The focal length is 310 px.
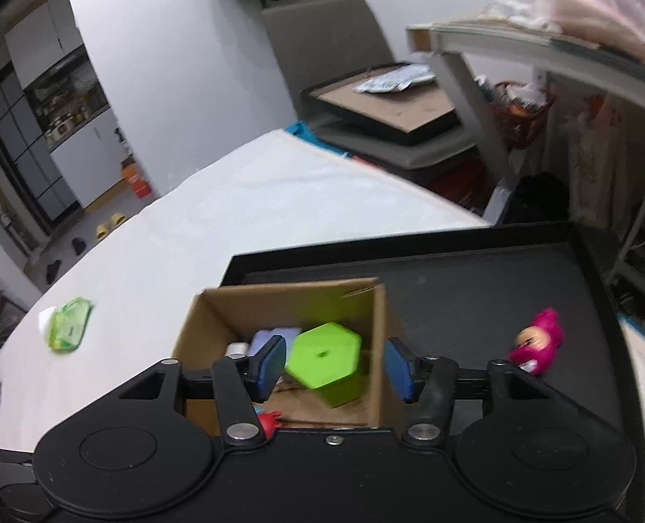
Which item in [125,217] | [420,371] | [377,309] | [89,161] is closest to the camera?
[420,371]

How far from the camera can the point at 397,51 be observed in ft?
2.638

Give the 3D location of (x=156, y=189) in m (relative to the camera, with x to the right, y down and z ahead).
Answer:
(-0.877, -0.382, 1.425)

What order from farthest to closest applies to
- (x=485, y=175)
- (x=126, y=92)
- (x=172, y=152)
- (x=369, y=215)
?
(x=172, y=152)
(x=126, y=92)
(x=485, y=175)
(x=369, y=215)

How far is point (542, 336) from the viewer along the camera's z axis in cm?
19.3

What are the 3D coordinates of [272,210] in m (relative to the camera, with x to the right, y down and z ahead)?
(-0.076, -0.077, 0.463)

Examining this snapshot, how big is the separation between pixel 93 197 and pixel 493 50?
9.664 feet

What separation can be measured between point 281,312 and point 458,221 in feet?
0.774

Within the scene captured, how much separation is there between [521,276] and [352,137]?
488mm

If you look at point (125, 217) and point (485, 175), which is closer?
point (485, 175)

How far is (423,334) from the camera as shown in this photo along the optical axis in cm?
26.1

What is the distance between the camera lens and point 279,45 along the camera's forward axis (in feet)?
2.180

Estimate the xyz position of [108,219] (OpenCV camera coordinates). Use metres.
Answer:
(-1.588, -0.317, 1.866)

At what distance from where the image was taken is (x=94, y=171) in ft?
6.679

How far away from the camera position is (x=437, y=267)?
0.305 metres

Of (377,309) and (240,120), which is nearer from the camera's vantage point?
(377,309)

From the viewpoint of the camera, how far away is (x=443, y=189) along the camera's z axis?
628 millimetres

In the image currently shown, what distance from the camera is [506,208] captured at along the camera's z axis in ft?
1.943

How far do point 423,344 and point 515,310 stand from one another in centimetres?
9.7

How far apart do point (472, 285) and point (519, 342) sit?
3.30 inches

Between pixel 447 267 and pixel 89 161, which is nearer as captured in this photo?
pixel 447 267

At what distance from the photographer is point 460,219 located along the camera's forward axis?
1.120 feet

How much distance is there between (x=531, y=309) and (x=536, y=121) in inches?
16.04
